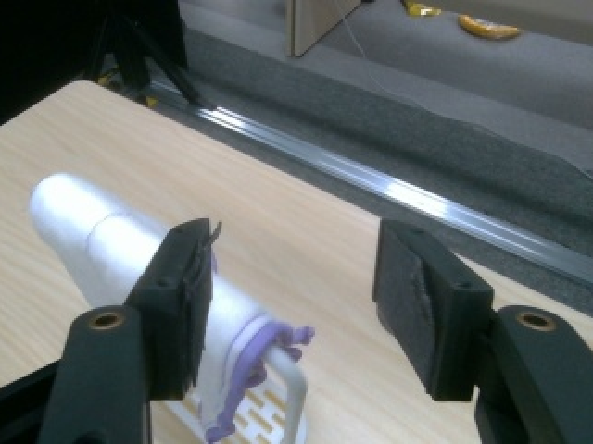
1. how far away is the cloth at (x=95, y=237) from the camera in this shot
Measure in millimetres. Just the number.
164
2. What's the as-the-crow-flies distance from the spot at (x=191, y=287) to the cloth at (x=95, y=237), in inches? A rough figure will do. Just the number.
4
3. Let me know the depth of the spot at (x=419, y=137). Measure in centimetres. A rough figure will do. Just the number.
143
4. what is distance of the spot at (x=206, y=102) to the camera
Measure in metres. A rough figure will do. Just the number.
1.46
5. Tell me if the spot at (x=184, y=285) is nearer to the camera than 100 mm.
yep
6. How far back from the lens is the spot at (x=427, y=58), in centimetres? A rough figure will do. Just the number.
172
